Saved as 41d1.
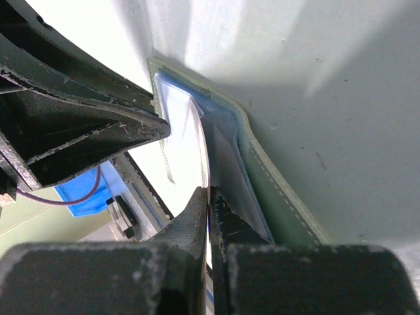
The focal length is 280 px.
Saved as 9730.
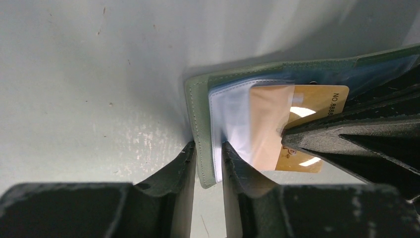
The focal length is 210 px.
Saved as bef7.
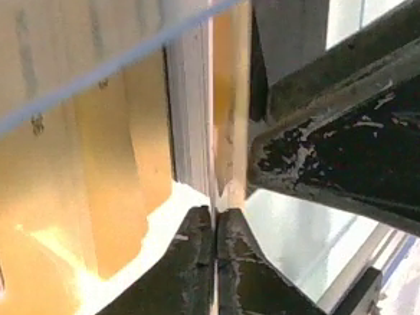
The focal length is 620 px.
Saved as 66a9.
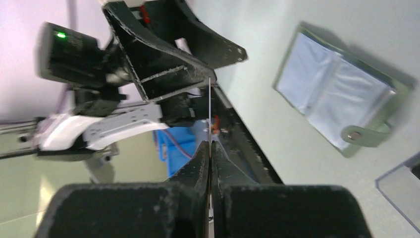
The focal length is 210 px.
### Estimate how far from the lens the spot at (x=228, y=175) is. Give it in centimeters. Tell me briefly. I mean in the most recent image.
8.6 centimeters.

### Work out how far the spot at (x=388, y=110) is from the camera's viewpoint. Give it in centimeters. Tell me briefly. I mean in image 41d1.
7.2 centimeters or so.

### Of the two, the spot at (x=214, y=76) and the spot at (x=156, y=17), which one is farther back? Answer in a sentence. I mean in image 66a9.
The spot at (x=156, y=17) is the more distant one.

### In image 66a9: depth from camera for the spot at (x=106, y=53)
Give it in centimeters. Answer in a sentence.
The depth is 27.0 centimeters.

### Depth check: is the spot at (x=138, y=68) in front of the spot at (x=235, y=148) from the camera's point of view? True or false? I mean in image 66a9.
true

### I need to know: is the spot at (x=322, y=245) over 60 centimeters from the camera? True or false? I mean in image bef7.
false

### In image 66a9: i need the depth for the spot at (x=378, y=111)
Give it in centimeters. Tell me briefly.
Around 22.1 centimeters.

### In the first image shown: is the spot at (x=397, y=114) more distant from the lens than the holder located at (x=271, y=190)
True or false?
false

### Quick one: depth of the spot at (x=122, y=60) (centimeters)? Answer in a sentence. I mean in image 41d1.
The depth is 21.3 centimeters.

